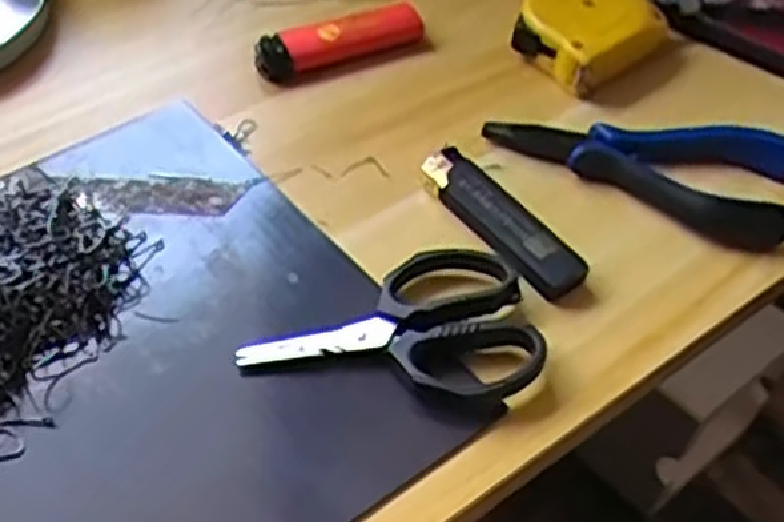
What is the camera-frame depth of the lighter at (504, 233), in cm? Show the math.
Opposite edges: (429, 155), (575, 289)
Actual size parallel to the image plane ≈ 7.5 cm
Size in pixels = √((575 - 429)² + (289 - 155)²) = 198 px
Focal length ≈ 940 px
Depth = focal length × actual size / size in pixels = 940 × 7.5 / 198 = 35.6 cm
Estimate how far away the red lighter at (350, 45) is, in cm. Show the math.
Opposite edges: (255, 66), (423, 20)
Actual size parallel to the image plane ≈ 7.7 cm
Size in pixels = √((423 - 255)² + (66 - 20)²) = 174 px
Depth = focal length × actual size / size in pixels = 940 × 7.7 / 174 = 41.6 cm
